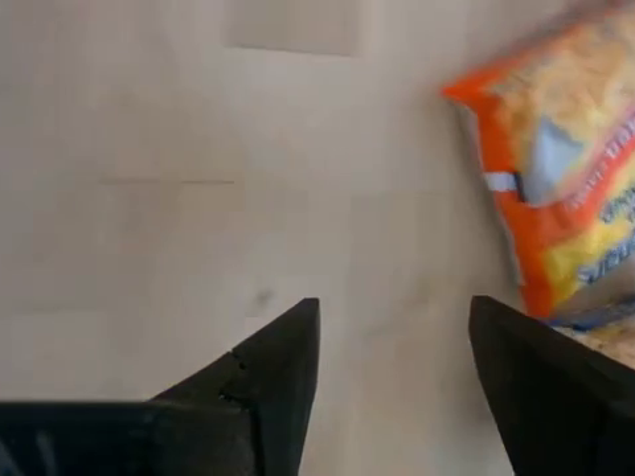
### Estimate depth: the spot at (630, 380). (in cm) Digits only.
6.0

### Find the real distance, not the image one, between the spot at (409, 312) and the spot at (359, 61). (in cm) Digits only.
10.8

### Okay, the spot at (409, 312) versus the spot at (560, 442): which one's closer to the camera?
spot at (560, 442)

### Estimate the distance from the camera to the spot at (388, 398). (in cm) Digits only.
19.9

